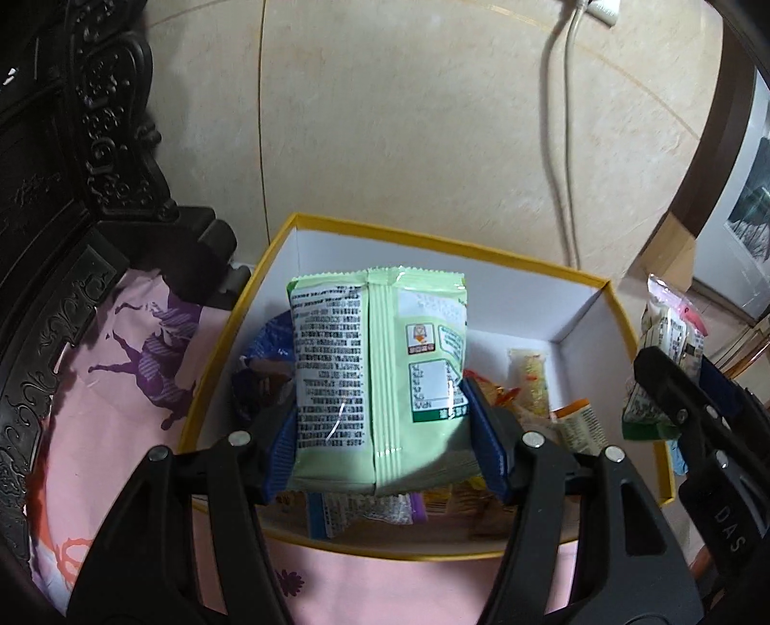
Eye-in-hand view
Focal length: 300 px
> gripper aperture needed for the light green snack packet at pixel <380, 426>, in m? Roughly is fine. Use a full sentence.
From the image, the width of the light green snack packet at pixel <380, 426> is estimated at 0.06 metres.
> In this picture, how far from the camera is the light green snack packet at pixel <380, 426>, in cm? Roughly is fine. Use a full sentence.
The camera is separated from the light green snack packet at pixel <380, 426> by 10 centimetres.
